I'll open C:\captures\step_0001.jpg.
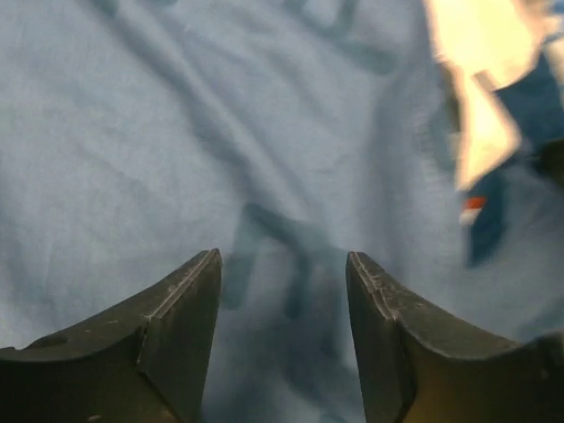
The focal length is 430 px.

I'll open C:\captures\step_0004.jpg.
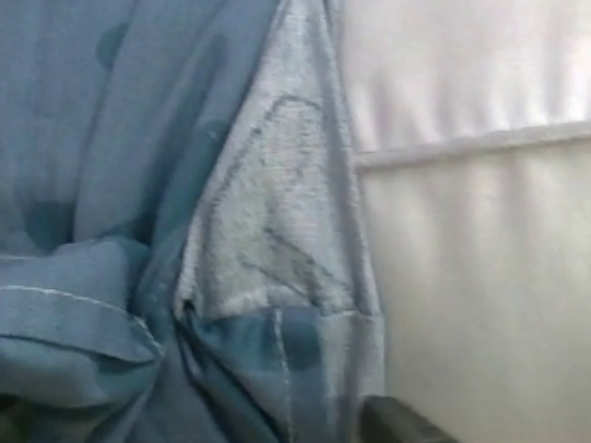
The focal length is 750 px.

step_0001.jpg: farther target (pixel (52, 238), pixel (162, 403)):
Pixel (52, 238)
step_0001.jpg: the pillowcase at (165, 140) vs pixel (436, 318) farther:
The pillowcase at (165, 140)
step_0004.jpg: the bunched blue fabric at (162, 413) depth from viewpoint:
13.7 cm
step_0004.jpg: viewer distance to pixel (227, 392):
13.1 cm
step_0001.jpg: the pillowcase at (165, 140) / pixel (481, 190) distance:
14.4 cm
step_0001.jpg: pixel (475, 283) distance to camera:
18.9 cm
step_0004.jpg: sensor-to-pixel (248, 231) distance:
12.8 cm
